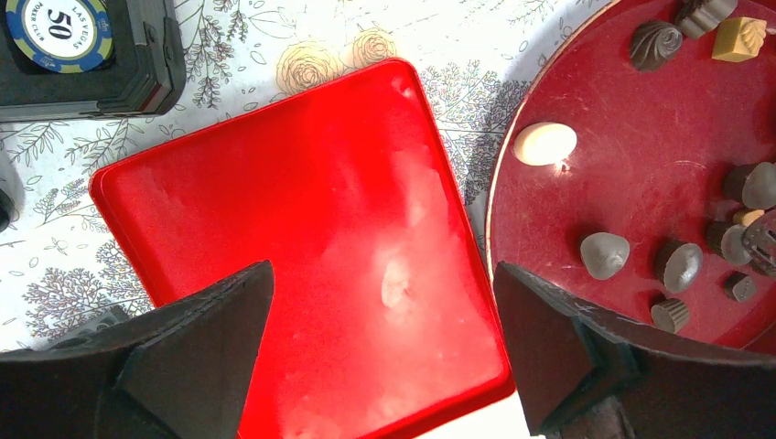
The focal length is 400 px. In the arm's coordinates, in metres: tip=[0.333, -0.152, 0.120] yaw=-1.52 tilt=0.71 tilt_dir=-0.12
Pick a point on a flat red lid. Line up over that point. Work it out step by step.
Flat red lid: at (302, 229)
Going straight down, the gripper lands at: (362, 223)
Gap right in the image ≈ -0.038 m
Gap up in the image ≈ -0.003 m
Image right, in the arm's axes = (cos(yaw), sin(yaw)) = (cos(-1.52), sin(-1.52)) = (0.051, -0.999)
Image up, in the arm's axes = (-sin(yaw), cos(yaw)) = (0.999, 0.051)
Move = gap right · image right + gap up · image up = -0.038 · (0.051, -0.999) + (-0.003) · (0.999, 0.051) = (-0.005, 0.038) m
New position = tip + move = (0.333, -0.152) + (-0.005, 0.038) = (0.328, -0.114) m
Length of the move = √((-0.005)² + 0.038²) = 0.038 m
Already lined up (within 0.02 m)? 0.038 ≥ 0.02, so no
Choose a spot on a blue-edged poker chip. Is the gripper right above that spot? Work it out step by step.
Blue-edged poker chip: at (57, 32)
Going straight down, the gripper lands at: (362, 223)
Gap right in the image ≈ -0.136 m
Gap up in the image ≈ 0.097 m
Image right, in the arm's axes = (cos(yaw), sin(yaw)) = (cos(-1.52), sin(-1.52)) = (0.051, -0.999)
Image up, in the arm's axes = (-sin(yaw), cos(yaw)) = (0.999, 0.051)
Move = gap right · image right + gap up · image up = -0.136 · (0.051, -0.999) + 0.097 · (0.999, 0.051) = (0.090, 0.141) m
New position = tip + move = (0.333, -0.152) + (0.090, 0.141) = (0.423, -0.011) m
Length of the move = √(0.090² + 0.141²) = 0.167 m
Lined up (within 0.02 m)? 0.167 ≥ 0.02, so no
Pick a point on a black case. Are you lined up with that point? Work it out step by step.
Black case: at (137, 64)
Going straight down, the gripper lands at: (362, 223)
Gap right in the image ≈ -0.103 m
Gap up in the image ≈ 0.083 m
Image right, in the arm's axes = (cos(yaw), sin(yaw)) = (cos(-1.52), sin(-1.52)) = (0.051, -0.999)
Image up, in the arm's axes = (-sin(yaw), cos(yaw)) = (0.999, 0.051)
Move = gap right · image right + gap up · image up = -0.103 · (0.051, -0.999) + 0.083 · (0.999, 0.051) = (0.078, 0.107) m
New position = tip + move = (0.333, -0.152) + (0.078, 0.107) = (0.411, -0.045) m
Length of the move = √(0.078² + 0.107²) = 0.132 m
Lined up (within 0.02 m)? 0.132 ≥ 0.02, so no
